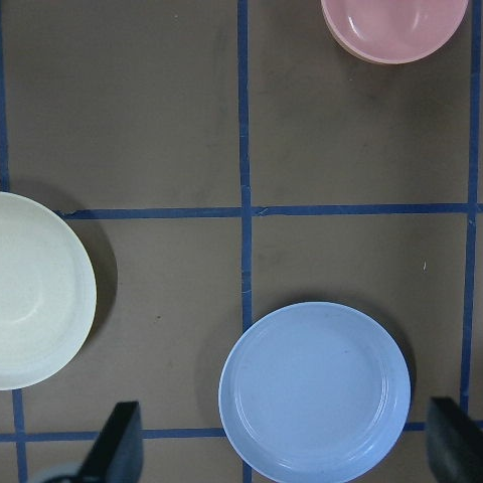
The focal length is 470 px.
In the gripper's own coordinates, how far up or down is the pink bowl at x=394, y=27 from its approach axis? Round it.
up by 24cm
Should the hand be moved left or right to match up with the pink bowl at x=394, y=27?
right
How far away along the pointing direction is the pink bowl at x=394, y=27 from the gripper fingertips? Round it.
roughly 34cm
